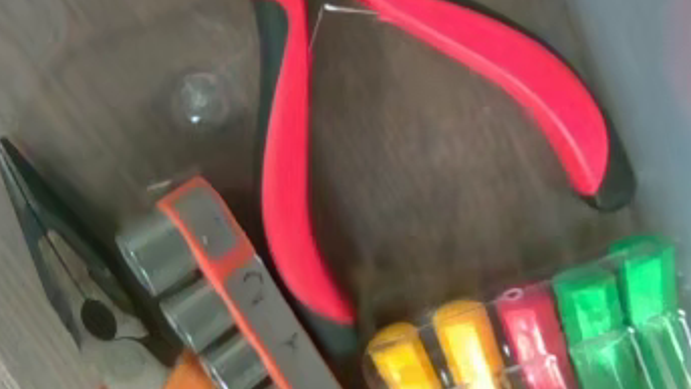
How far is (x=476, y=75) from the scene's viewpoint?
15.1 cm

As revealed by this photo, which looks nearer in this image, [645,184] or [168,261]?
[168,261]

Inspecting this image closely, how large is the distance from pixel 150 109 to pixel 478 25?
7.3 cm

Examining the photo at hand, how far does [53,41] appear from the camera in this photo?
0.140m

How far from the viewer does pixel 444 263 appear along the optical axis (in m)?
0.161

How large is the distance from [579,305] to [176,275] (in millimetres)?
86

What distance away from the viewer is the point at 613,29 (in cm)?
15.0

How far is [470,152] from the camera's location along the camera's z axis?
0.155m

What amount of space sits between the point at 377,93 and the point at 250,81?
2.9 cm

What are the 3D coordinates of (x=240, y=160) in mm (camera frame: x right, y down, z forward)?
(-24, -8, 150)

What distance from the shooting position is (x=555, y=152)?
146 mm

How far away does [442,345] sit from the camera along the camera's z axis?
0.483ft

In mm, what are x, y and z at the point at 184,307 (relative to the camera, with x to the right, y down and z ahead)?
(-34, 24, 135)

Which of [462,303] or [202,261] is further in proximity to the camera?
[462,303]

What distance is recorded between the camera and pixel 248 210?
0.496ft

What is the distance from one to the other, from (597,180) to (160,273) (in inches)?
3.71

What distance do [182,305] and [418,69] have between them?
0.240 feet

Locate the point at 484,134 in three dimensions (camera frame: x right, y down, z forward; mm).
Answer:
(31, -14, 154)

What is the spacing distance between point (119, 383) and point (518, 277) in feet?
0.323

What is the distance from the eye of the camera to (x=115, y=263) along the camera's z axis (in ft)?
0.491
